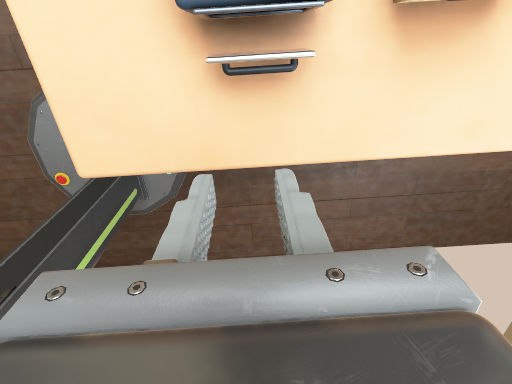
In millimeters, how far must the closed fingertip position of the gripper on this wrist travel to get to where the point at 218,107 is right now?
221

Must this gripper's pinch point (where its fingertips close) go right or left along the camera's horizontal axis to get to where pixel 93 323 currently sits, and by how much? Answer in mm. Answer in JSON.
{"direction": "left", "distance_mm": 30}

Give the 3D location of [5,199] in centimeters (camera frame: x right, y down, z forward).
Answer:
(-117.5, 3.5, 129.2)

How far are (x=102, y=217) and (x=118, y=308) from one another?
30.01 inches

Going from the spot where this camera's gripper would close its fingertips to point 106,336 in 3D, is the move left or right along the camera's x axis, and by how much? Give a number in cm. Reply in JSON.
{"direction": "left", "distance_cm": 2.5}

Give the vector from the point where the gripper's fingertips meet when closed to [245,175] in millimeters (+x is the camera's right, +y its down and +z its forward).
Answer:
(-42, -73, 1104)

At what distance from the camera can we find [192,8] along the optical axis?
23.1 centimetres

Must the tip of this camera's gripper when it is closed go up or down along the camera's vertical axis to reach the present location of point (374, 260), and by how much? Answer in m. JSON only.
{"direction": "down", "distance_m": 0.022}

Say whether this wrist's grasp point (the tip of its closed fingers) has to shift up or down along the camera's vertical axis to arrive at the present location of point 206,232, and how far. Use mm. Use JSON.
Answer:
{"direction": "down", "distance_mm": 22}

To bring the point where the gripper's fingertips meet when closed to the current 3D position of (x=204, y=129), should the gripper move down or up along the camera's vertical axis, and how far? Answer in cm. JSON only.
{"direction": "up", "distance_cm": 8.0}

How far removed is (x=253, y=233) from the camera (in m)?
1.433

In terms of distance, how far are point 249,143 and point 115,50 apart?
19.1cm

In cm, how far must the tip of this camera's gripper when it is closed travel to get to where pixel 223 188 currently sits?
114.3

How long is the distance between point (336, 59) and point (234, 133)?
15.4 centimetres

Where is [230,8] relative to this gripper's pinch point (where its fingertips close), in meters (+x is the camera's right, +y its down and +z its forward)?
(-0.014, -0.148, 0.063)

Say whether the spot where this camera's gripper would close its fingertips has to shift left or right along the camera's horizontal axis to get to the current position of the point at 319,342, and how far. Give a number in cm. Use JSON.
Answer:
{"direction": "right", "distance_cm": 1.9}

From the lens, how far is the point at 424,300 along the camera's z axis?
2.43 inches

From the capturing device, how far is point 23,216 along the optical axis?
1.341 metres

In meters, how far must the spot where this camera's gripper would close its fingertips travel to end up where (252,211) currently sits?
1.206

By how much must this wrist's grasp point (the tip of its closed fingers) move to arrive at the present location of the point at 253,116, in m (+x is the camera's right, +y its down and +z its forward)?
(0.003, -0.095, 0.197)
